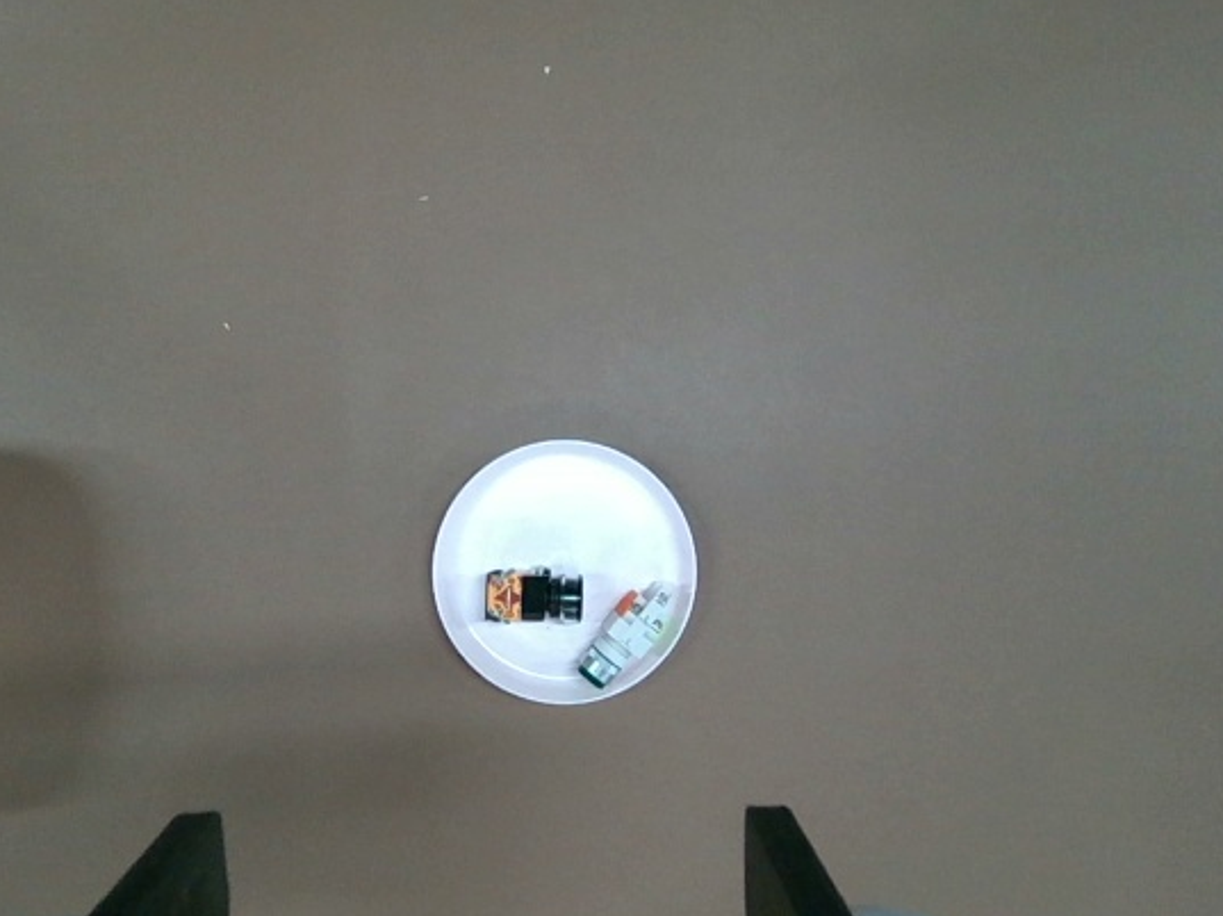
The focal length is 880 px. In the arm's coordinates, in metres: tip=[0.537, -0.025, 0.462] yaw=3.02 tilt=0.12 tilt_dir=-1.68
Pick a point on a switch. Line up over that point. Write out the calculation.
Switch: at (538, 602)
Where the gripper would land: (522, 597)
Error right in the image ≈ 0.011 m
Error up in the image ≈ -0.004 m
Image right, in the arm's axes = (cos(yaw), sin(yaw)) = (cos(3.02), sin(3.02)) = (-0.993, 0.121)
Image up, in the arm's axes = (-sin(yaw), cos(yaw)) = (-0.121, -0.993)
Move = error right × image right + error up × image up = 0.011 × (-0.993, 0.121) + (-0.004) × (-0.121, -0.993) = (-0.010, 0.005) m
Goal = tip + move = (0.537, -0.025) + (-0.010, 0.005) = (0.527, -0.020) m
Length of the move = √((-0.010)² + 0.005²) = 0.011 m
Lined up already (within 0.02 m)? 0.011 < 0.02, so yes
